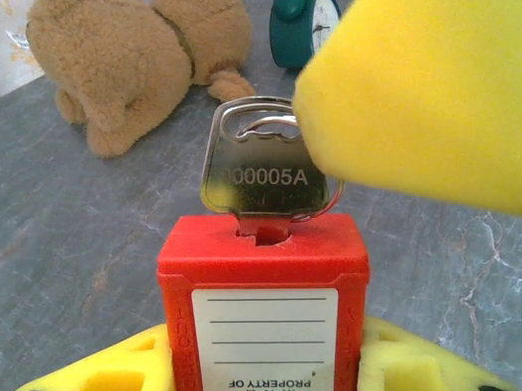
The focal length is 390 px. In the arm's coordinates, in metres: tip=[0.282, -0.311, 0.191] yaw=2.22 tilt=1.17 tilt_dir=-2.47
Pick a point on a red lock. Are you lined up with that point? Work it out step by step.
Red lock: pixel (264, 319)
Spot straight below the gripper: (270, 343)
Gap right in the picture: about 0.001 m
Gap up in the picture: about -0.006 m (measured parallel to the ground, though from here the point appears above the landing spot)
Picture right, in the arm's axes = (cos(yaw), sin(yaw)) = (cos(2.22), sin(2.22)) = (-0.605, 0.797)
Picture up, in the arm's axes = (-sin(yaw), cos(yaw)) = (-0.797, -0.605)
Move = gap right * picture right + gap up * picture up = 0.001 * (-0.605, 0.797) + (-0.006) * (-0.797, -0.605) = (0.004, 0.004) m
New position = tip + move = (0.282, -0.311) + (0.004, 0.004) = (0.286, -0.307) m
Length of the move = sqrt(0.004^2 + 0.004^2) = 0.006 m
Lined up (within 0.02 m)? 0.006 < 0.02, so yes
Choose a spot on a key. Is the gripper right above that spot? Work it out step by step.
Key: pixel (262, 178)
Spot straight below the gripper: (270, 343)
Gap right in the picture: about 0.002 m
Gap up in the picture: about 0.015 m
Picture right, in the arm's axes = (cos(yaw), sin(yaw)) = (cos(2.22), sin(2.22)) = (-0.605, 0.797)
Picture up, in the arm's axes = (-sin(yaw), cos(yaw)) = (-0.797, -0.605)
Move = gap right * picture right + gap up * picture up = 0.002 * (-0.605, 0.797) + 0.015 * (-0.797, -0.605) = (-0.013, -0.007) m
New position = tip + move = (0.282, -0.311) + (-0.013, -0.007) = (0.269, -0.318) m
Length of the move = sqrt((-0.013)^2 + (-0.007)^2) = 0.015 m
Lined up (within 0.02 m)? 0.015 < 0.02, so yes
